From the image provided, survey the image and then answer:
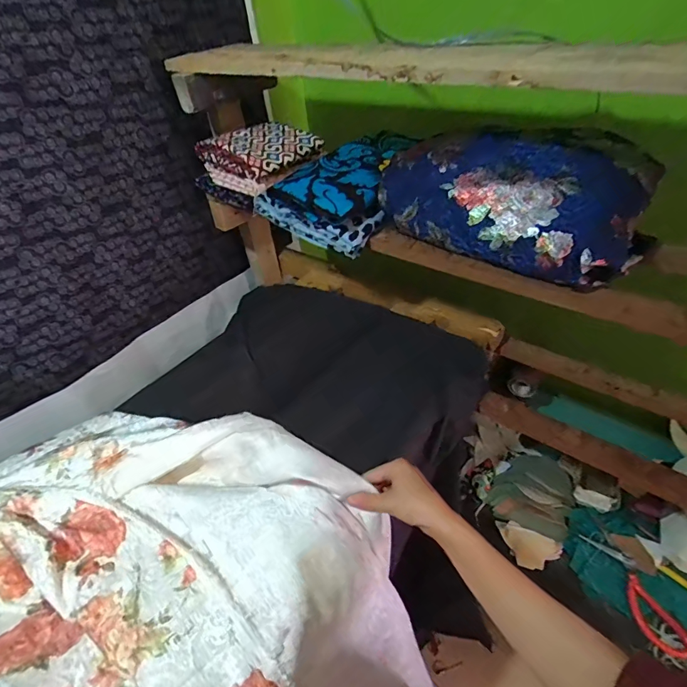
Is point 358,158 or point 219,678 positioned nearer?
point 219,678

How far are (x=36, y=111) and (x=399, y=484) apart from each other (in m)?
0.740

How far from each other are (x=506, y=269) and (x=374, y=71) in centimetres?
28.0

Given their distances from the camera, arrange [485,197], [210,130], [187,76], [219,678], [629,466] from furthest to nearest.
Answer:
1. [210,130]
2. [187,76]
3. [629,466]
4. [485,197]
5. [219,678]

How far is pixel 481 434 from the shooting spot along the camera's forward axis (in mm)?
854

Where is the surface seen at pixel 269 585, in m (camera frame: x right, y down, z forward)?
(-0.079, 0.258, 0.450)

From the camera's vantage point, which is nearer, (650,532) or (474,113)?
(650,532)

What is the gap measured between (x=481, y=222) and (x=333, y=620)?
0.482 m

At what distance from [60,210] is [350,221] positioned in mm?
484

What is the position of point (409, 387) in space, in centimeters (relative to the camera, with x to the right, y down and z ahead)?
(13.0, 8.7, 83.1)

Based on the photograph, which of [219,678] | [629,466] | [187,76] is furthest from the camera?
[187,76]

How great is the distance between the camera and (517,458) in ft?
2.700

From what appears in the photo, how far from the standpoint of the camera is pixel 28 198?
2.145 feet

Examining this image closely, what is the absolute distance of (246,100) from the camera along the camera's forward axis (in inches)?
32.56

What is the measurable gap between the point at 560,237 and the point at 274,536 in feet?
1.480

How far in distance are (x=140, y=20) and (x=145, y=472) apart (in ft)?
2.332

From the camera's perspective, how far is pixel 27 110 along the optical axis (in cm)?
62.0

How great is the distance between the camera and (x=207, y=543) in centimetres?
50.0

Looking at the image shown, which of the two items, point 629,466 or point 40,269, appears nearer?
point 629,466

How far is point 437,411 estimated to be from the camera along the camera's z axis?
806 mm

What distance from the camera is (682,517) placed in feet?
2.047

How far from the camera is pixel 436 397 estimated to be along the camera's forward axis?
803mm

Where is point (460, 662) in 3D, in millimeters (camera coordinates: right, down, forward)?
(297, 811, 1073)
